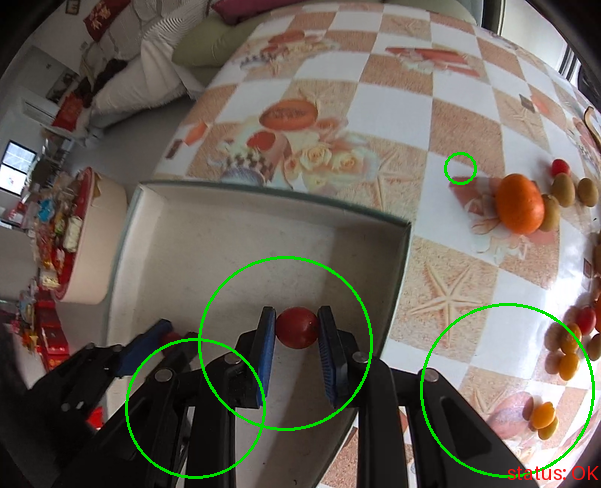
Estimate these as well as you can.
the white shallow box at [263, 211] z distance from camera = 6 in.
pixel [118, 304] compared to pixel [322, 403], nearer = Pixel [322, 403].
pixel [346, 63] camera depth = 6 in.
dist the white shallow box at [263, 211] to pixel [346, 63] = 7 in.
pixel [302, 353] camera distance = 5 in.
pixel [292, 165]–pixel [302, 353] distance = 5 in.
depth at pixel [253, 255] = 6 in.
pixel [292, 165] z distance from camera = 6 in.
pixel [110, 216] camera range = 34 in.
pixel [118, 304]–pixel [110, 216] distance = 42 in.
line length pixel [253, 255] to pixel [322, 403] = 4 in.
